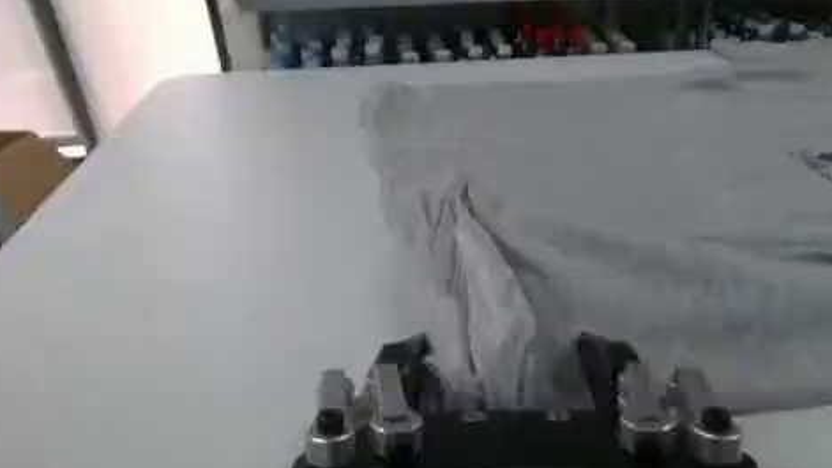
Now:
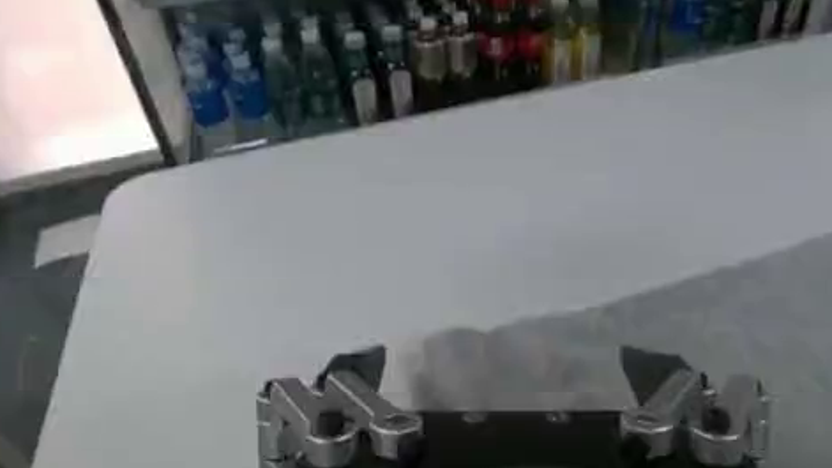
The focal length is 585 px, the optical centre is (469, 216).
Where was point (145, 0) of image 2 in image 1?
[246, 5]
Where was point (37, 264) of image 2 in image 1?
hidden
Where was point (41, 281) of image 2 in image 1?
hidden
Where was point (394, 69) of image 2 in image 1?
hidden
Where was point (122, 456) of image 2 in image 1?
[113, 187]
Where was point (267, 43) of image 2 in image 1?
[336, 51]
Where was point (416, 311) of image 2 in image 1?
[323, 151]
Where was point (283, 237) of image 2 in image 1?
[260, 112]
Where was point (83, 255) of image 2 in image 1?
hidden
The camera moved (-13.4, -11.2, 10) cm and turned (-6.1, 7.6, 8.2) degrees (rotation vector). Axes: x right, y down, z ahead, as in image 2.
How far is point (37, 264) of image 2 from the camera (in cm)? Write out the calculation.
In image 1: hidden, so can't triangulate
Depth ≈ 142.9 cm
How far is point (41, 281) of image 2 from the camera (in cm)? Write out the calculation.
In image 1: hidden, so can't triangulate
Depth ≈ 137.9 cm
